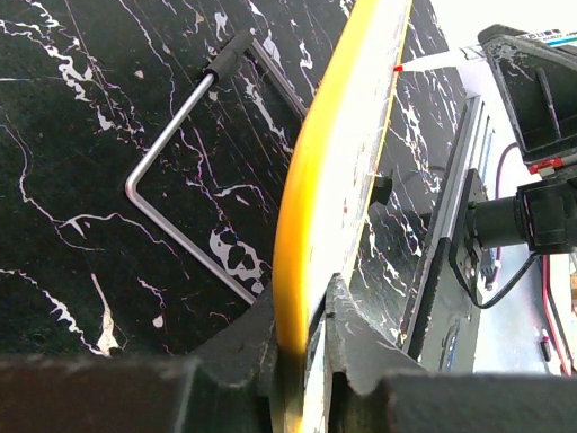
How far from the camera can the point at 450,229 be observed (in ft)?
1.715

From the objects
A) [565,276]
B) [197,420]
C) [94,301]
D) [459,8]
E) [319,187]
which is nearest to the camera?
[197,420]

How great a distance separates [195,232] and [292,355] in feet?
0.504

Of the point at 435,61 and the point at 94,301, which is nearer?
the point at 94,301

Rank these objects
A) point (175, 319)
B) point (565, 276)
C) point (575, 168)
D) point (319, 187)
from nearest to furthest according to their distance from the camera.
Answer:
point (319, 187)
point (175, 319)
point (575, 168)
point (565, 276)

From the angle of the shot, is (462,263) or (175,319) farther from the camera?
(462,263)

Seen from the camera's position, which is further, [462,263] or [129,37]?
[462,263]

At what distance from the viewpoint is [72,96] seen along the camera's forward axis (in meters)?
0.202

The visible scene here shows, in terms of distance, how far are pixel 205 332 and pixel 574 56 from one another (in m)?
0.266

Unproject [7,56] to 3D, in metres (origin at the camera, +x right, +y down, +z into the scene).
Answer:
(-0.114, -0.065, 0.184)

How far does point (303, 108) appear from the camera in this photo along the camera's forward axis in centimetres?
33.7

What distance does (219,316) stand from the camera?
0.239 meters

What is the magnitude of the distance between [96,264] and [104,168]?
4.5cm

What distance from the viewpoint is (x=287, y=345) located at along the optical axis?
93 mm

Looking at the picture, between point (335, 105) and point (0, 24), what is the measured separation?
17.5 centimetres

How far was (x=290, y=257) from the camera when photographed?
0.080 m

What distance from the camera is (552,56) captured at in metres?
0.251

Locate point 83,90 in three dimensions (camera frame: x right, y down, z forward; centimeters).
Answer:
(-9.4, -5.7, 20.6)

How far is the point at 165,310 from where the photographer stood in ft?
0.706

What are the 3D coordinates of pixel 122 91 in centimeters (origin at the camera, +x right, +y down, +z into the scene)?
(-8.2, -6.1, 22.1)

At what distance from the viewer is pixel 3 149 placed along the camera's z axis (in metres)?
0.176

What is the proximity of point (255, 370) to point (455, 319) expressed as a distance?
461 millimetres

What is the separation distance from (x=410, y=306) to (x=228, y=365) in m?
0.367
